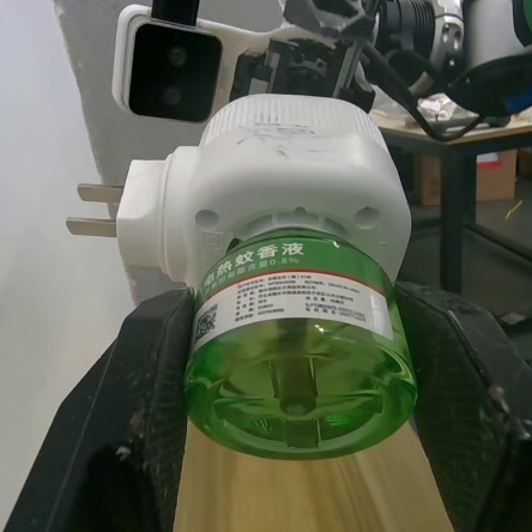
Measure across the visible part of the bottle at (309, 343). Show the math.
Actual size: about 3.6 cm
Opposite edges: (189, 343), (406, 343)
Size in pixels = 406 - 189 = 217 px
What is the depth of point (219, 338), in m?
0.075
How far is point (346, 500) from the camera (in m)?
0.340
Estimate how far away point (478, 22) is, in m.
0.302
